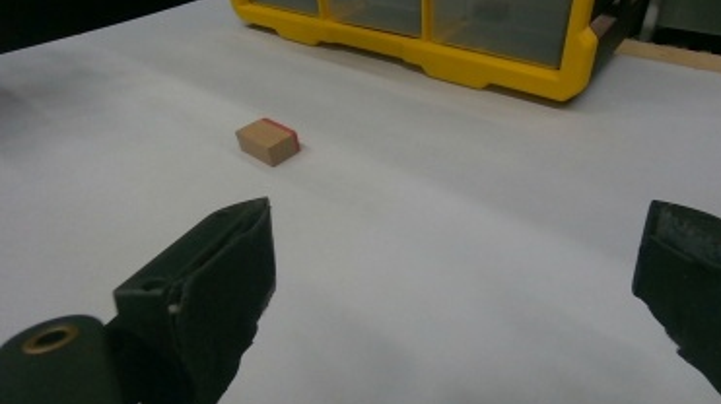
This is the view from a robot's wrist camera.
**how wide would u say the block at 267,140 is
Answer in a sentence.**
The physical width of the block at 267,140 comes out to 0.032 m.

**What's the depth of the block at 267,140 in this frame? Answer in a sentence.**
The depth of the block at 267,140 is 0.267 m.

